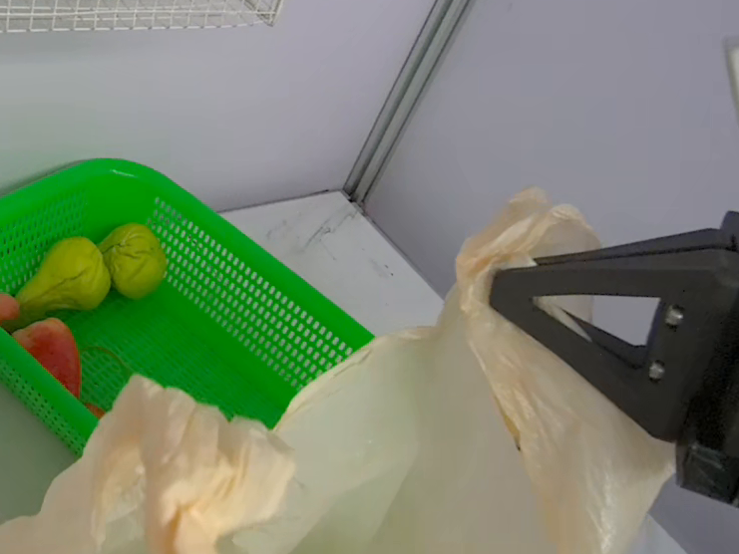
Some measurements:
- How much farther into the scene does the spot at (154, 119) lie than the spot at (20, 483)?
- Close to 19.5 centimetres.
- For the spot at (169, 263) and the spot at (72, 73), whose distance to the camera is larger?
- Looks like the spot at (169, 263).
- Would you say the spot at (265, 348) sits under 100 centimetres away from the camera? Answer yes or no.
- Yes.
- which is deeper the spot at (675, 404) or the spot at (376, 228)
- The spot at (376, 228) is deeper.
